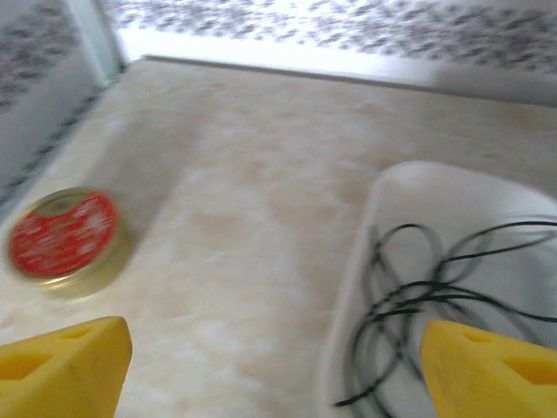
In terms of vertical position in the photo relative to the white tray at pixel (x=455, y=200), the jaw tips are further down.
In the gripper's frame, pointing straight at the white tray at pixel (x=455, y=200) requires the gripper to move down.
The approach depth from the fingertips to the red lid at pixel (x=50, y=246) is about 17 centimetres.
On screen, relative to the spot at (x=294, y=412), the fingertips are higher.
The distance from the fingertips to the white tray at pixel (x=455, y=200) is 28 centimetres.
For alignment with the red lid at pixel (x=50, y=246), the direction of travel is left.
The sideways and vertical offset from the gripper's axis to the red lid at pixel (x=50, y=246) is 19 centimetres left and 8 centimetres down.
